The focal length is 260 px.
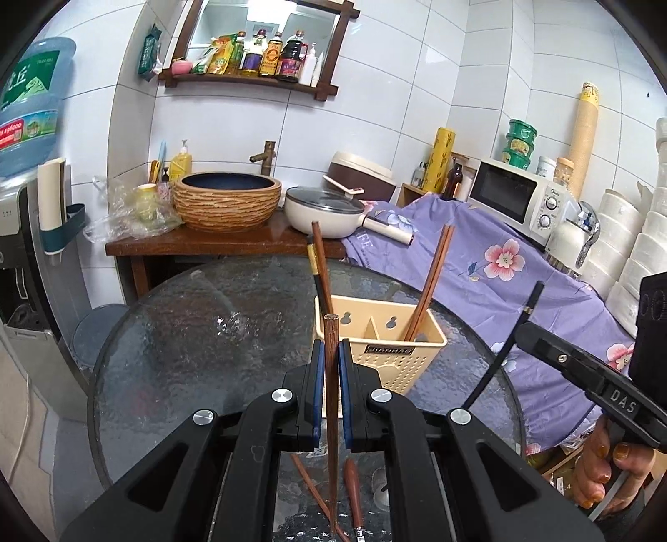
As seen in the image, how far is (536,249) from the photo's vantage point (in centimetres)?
70.4

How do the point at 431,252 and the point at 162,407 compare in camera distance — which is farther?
the point at 431,252

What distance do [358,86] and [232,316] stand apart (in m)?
1.138

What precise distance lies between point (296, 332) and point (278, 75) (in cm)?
94.5

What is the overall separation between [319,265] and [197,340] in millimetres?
266

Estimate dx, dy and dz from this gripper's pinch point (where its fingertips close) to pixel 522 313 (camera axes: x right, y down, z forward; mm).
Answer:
(129, -13, 7)

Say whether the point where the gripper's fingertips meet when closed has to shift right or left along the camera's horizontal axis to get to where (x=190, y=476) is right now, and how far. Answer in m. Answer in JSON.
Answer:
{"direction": "left", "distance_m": 0.035}

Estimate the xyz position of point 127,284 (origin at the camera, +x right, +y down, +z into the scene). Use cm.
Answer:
(-73.6, 1.5, 69.9)

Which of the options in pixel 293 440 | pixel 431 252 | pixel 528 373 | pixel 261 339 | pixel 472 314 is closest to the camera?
pixel 293 440

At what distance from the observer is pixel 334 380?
12.1 centimetres

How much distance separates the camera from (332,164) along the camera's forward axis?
100.9cm

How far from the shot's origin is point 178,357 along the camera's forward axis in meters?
0.334

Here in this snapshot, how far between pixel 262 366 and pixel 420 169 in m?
1.277

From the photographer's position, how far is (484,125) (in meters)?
0.946

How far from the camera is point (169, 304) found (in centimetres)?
42.8

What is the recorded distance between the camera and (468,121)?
1.029m

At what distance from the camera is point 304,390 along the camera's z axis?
0.085m

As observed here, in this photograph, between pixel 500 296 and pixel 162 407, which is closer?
pixel 162 407

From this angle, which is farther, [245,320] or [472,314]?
[472,314]

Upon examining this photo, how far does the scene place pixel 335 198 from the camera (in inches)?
34.22

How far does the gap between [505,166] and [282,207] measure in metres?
0.988

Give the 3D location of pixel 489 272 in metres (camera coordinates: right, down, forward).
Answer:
(0.560, -0.030, 0.793)

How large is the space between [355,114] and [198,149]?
2.401 ft

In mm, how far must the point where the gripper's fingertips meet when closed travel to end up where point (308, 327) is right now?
350

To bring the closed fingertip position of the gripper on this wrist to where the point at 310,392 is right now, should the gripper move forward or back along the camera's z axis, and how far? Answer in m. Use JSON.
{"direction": "back", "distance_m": 0.047}

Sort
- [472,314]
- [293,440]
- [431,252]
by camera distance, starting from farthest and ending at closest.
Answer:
[431,252] → [472,314] → [293,440]

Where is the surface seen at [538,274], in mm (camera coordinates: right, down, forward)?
(672, -19, 636)
